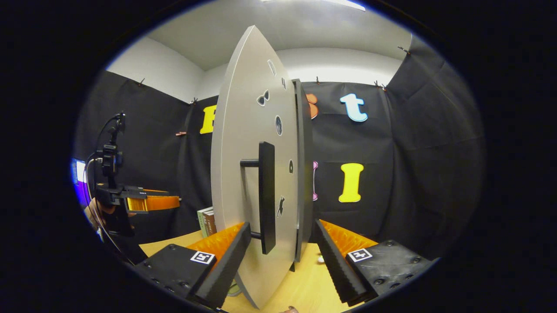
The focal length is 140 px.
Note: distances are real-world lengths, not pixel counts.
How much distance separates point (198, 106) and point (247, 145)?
1.414 meters

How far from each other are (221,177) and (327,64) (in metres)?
1.545

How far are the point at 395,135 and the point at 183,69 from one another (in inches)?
100.65

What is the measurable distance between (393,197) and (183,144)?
5.891 feet

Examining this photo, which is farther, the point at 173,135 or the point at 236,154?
the point at 173,135

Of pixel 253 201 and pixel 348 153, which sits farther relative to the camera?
pixel 348 153

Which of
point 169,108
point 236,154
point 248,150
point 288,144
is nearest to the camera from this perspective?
point 236,154

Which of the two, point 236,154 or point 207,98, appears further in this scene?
point 207,98

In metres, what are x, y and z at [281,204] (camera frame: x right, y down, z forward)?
(0.005, 0.108, 0.282)

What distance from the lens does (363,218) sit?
31.43 inches

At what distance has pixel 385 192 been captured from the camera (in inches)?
29.85

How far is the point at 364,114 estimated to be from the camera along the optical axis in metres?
0.824

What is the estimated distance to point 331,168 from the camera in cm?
87.4

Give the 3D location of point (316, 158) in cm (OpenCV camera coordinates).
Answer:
(24.5, -1.3, 89.5)

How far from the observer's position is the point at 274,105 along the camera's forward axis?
262 millimetres

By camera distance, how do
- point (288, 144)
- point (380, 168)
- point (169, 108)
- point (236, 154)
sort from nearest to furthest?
1. point (236, 154)
2. point (288, 144)
3. point (380, 168)
4. point (169, 108)

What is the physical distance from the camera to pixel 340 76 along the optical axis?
0.954 m

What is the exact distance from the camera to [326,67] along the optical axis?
1.042 metres

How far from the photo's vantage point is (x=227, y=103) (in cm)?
12.9

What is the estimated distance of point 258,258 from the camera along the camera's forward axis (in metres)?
0.164

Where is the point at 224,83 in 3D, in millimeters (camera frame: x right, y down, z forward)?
(-65, -102, 134)

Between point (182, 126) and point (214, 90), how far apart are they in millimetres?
723

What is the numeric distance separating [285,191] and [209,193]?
898 mm
